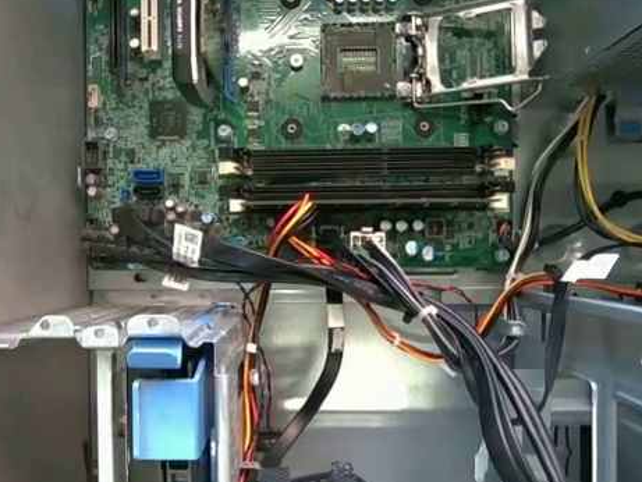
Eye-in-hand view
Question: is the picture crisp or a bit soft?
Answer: a bit soft

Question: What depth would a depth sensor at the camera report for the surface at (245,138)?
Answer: ~12.5 inches

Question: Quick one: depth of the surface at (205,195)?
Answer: ~12.4 inches

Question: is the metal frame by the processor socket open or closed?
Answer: open

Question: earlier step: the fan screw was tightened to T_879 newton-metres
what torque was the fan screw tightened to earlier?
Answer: T_879 newton-metres

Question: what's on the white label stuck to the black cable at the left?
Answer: small black printed markings

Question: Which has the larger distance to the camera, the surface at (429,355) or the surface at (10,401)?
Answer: The surface at (429,355)

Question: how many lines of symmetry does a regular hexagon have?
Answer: a regular hexagon has six lines of symmetry.

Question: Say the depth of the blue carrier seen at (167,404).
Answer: ~6.8 inches

